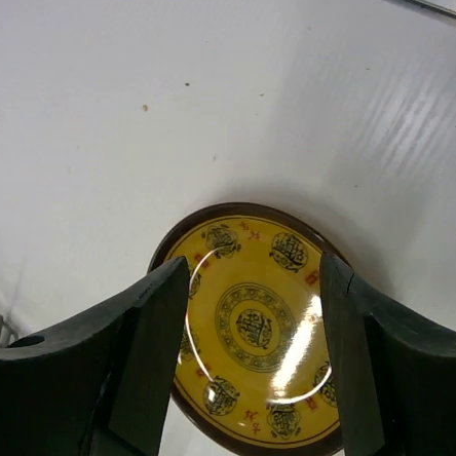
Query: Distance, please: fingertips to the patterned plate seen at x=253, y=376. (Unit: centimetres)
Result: It measures 11.5 cm.
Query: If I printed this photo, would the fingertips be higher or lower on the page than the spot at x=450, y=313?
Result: In the photo, the fingertips appear higher than the spot at x=450, y=313.
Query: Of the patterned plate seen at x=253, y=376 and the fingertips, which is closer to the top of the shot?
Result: The fingertips are nearer the top of the shot than the patterned plate seen at x=253, y=376.
